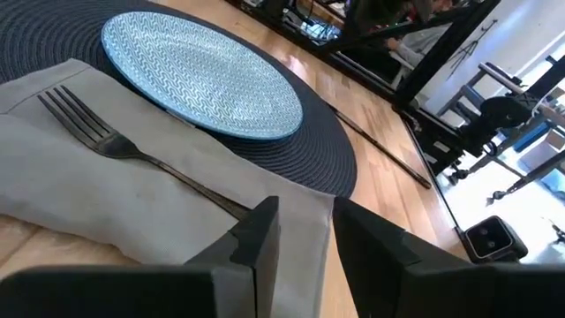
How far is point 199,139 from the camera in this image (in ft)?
0.744

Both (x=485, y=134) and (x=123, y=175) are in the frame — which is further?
(x=485, y=134)

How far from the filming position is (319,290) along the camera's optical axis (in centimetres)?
19.2

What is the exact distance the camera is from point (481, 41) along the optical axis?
3.271 meters

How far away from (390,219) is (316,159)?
104 millimetres

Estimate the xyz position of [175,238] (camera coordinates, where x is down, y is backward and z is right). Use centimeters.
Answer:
(4.6, -16.8, -6.4)

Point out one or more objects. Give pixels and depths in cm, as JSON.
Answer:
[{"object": "grey napkin", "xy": [105, 191], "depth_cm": 16.4}, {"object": "fork", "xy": [132, 151], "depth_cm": 19.3}, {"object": "dark mat", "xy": [300, 151], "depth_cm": 31.0}, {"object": "blue plate", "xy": [199, 75], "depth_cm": 30.1}]

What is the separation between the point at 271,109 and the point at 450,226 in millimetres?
281

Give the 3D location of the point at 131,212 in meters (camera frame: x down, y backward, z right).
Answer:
(0.030, -0.165, -0.089)

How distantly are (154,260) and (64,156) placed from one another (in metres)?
0.082

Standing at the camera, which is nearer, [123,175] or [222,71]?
[123,175]

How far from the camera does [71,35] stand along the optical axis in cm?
25.5

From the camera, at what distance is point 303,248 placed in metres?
0.211

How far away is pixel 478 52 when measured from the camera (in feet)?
10.854

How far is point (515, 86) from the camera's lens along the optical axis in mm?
2454

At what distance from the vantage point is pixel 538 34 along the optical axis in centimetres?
307.8

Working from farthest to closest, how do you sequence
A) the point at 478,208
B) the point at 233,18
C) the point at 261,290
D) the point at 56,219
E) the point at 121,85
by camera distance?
1. the point at 478,208
2. the point at 233,18
3. the point at 121,85
4. the point at 56,219
5. the point at 261,290

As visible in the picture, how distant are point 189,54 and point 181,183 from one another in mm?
186
